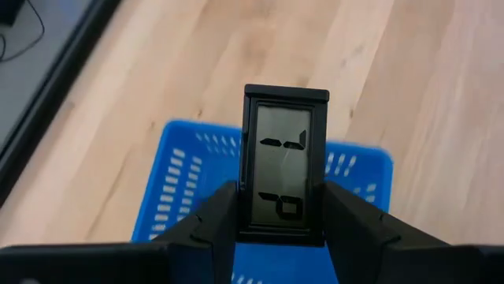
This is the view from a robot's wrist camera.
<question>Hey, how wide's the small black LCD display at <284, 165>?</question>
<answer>roughly 0.034 m</answer>
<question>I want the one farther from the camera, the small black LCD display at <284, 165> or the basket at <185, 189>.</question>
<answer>the basket</answer>
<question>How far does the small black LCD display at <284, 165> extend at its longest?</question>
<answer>roughly 0.061 m</answer>
